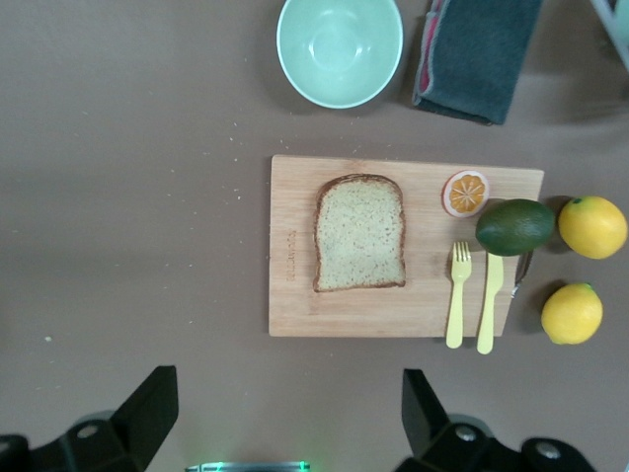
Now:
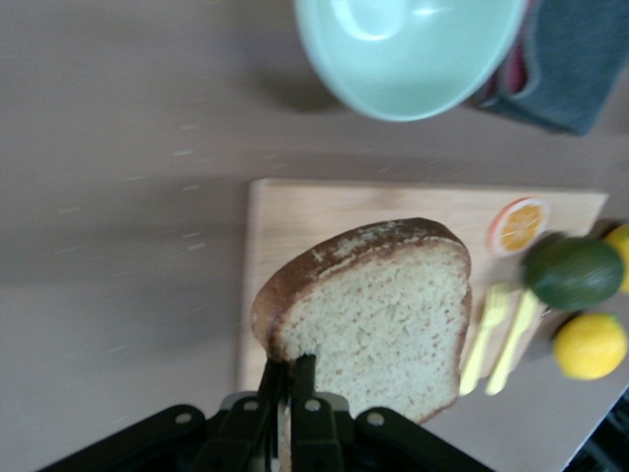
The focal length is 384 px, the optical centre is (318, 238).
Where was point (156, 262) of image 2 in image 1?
[216, 205]
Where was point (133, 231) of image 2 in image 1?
[205, 185]
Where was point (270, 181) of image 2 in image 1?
[280, 155]
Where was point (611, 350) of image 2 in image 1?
[589, 313]
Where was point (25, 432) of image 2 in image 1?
[137, 318]
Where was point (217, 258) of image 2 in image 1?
[252, 206]
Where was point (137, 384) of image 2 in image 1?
[202, 295]
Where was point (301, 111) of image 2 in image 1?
[297, 113]
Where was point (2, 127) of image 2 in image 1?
[149, 126]
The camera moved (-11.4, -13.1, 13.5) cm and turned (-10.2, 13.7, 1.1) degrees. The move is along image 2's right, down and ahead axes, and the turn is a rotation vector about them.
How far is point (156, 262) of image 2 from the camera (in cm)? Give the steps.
Same point in image 1: (216, 205)
Lens distortion: small
With the camera's turn undone = (216, 205) rotated by (10.2, -13.7, -1.1) degrees = (102, 130)
Disparity in y = 130 - 262 = -132 px
Pixels from centre = 130 - 238 = -108 px
Depth = (focal length * move down - pixels from centre * move ahead) / disparity = (384 * (-13.1) - (-108) * 13.5) / (-132) = (-5030.4 - (-1458)) / (-132) = -3572.4 / (-132) = 27.1 cm
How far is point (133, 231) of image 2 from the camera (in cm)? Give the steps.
Same point in image 1: (205, 185)
Lens distortion: small
With the camera's turn undone = (205, 185) rotated by (10.2, -13.7, -1.1) degrees = (85, 106)
Disparity in y = 106 - 231 = -125 px
Pixels from centre = 106 - 238 = -132 px
Depth = (focal length * move down - pixels from centre * move ahead) / disparity = (384 * (-13.1) - (-132) * 13.5) / (-125) = (-5030.4 - (-1782)) / (-125) = -3248.4 / (-125) = 26.0 cm
